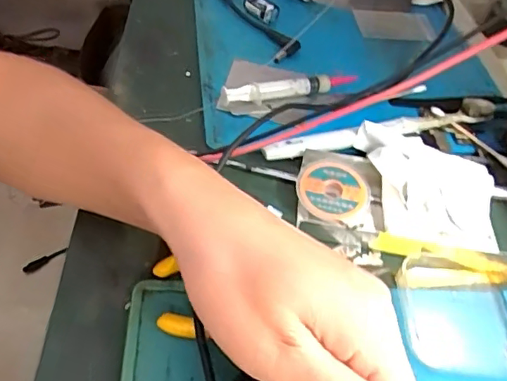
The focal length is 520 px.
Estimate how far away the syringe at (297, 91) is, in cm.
40.7
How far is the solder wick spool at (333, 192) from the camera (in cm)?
33.0
